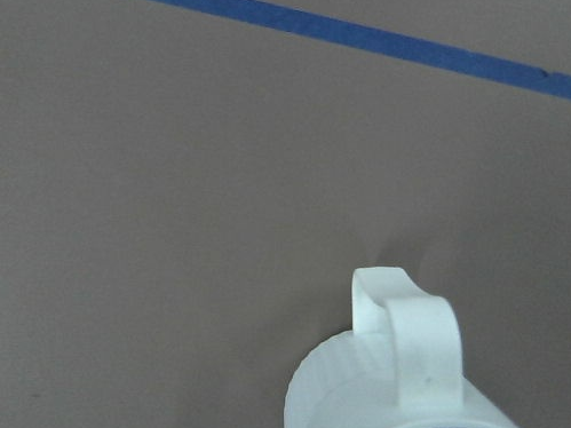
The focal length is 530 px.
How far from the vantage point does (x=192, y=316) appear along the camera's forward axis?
0.230m

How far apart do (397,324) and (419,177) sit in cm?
8.8

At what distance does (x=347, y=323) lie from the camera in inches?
9.20

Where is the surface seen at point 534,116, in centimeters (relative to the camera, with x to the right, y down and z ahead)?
(10.6, -4.2, 23.3)

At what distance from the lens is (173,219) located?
0.228 meters

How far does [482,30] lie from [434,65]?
0.025 m

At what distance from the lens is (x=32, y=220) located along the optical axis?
22.5cm

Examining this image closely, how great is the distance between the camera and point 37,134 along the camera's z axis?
0.223 m

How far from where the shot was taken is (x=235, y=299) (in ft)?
0.757

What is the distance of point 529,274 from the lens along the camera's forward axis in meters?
0.236

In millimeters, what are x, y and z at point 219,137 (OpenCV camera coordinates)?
(-28, -33, 227)

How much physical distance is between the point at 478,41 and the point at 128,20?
14.8cm

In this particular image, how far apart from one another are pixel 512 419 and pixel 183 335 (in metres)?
0.149

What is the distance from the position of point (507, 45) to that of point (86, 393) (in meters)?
0.236

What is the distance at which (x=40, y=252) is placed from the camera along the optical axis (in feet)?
0.740

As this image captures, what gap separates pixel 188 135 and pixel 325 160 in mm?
60

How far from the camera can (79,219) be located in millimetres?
226

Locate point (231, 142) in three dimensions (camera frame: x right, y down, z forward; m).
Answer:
(-0.023, -0.031, 0.227)
